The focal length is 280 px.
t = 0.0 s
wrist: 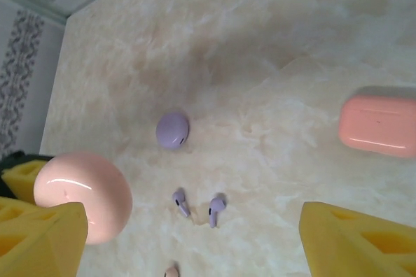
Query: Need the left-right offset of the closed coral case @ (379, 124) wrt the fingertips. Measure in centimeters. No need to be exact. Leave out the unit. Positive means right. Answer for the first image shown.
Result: 14
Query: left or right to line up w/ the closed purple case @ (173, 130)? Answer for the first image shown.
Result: left
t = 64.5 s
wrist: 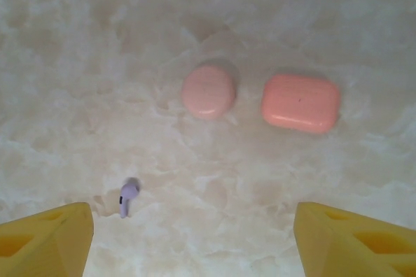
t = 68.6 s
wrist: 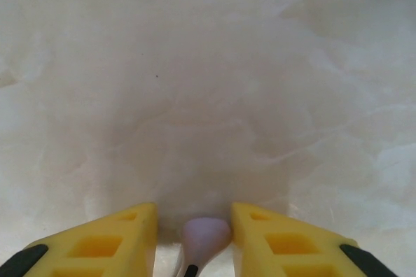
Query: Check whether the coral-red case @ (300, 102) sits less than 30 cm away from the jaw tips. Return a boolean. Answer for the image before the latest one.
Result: True
